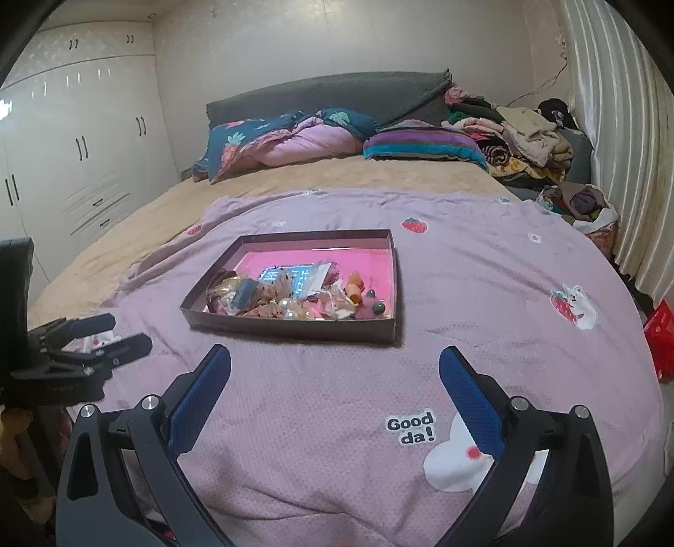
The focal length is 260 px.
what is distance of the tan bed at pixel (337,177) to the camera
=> Depth: 0.936 m.
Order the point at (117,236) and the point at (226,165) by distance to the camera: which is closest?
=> The point at (117,236) is closer.
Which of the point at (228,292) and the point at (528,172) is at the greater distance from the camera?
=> Looks like the point at (528,172).
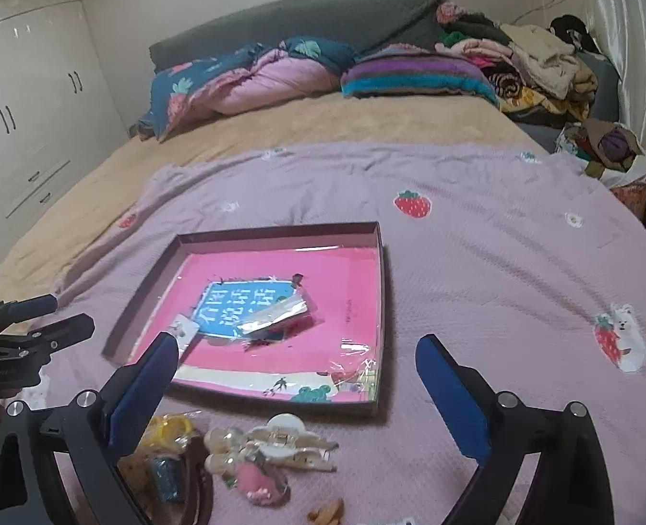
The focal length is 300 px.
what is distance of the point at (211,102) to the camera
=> Depth: 1.084 m.
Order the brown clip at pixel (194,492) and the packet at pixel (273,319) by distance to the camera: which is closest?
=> The brown clip is closer.
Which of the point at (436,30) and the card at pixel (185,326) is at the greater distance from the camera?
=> Looks like the point at (436,30).
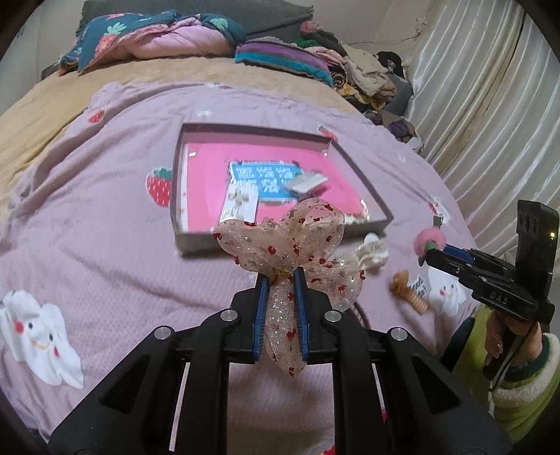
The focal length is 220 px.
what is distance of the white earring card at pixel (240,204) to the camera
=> Depth: 0.254 m.
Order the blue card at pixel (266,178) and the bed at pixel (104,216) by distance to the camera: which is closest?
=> The bed is closer.
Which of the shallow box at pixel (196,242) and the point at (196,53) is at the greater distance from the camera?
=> Looks like the point at (196,53).
